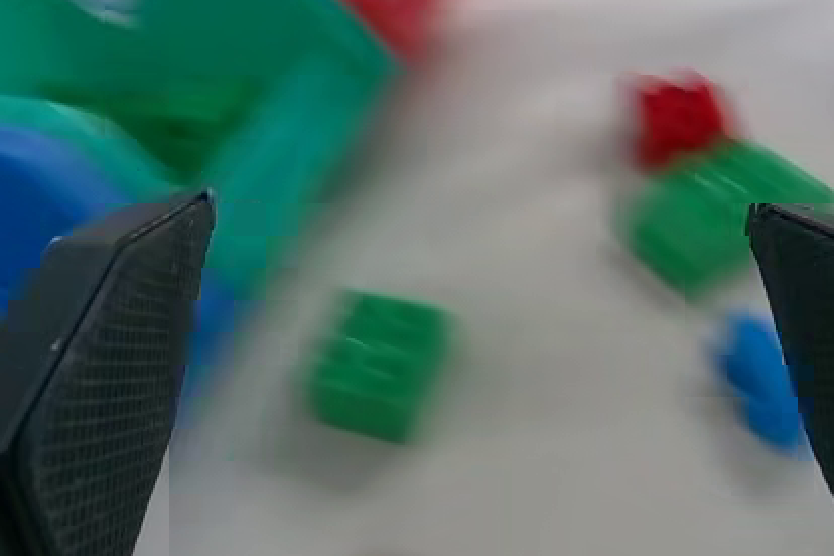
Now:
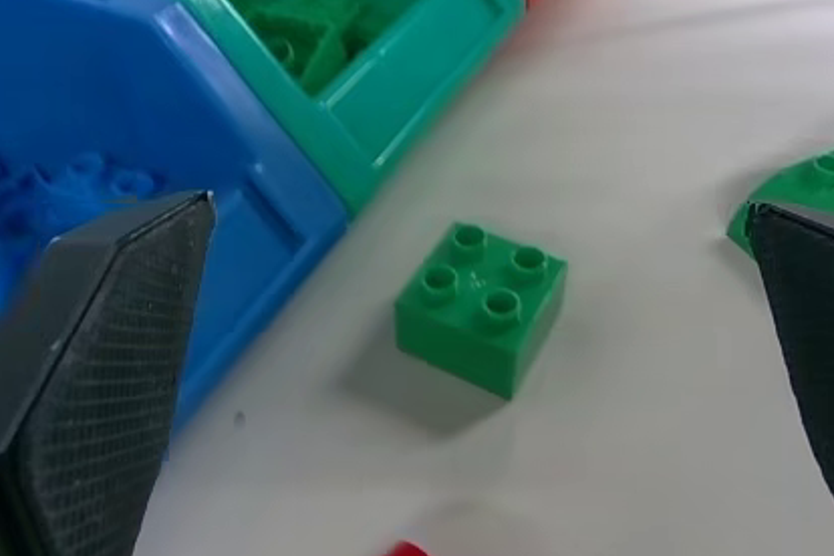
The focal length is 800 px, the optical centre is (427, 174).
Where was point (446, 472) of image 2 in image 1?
[357, 527]
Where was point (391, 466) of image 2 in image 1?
[307, 530]
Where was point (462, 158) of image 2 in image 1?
[353, 224]
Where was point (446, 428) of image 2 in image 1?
[355, 485]
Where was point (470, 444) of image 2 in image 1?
[378, 497]
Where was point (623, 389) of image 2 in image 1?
[513, 422]
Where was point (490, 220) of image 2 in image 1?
[383, 280]
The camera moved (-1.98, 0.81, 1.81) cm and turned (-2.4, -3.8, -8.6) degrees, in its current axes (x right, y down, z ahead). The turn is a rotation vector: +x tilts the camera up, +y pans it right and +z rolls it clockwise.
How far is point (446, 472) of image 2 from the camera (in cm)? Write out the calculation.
In image 1: (357, 527)
Lens distortion: small
With the camera's turn undone = (357, 527) rotated by (2.4, 3.8, 8.6) degrees = (362, 476)
Parallax in x = 362 − 446 = -84 px
Pixels from centre = 362 − 427 = -65 px
Depth = (focal length × move right − pixels from centre × move ahead) ÷ parallax = (800 × (-1.98) − (-65) × 1.81) ÷ (-84) = (-1584 − (-117.65)) ÷ (-84) = -1466.35 ÷ (-84) = 17.5 cm
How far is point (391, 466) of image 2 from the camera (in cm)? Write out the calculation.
In image 1: (307, 530)
Lens distortion: small
With the camera's turn undone = (307, 530) rotated by (2.4, 3.8, 8.6) degrees = (314, 470)
Parallax in x = 314 − 391 = -77 px
Pixels from centre = 314 − 427 = -113 px
Depth = (focal length × move right − pixels from centre × move ahead) ÷ parallax = (800 × (-1.98) − (-113) × 1.81) ÷ (-77) = (-1584 − (-204.53)) ÷ (-77) = -1379.47 ÷ (-77) = 17.9 cm
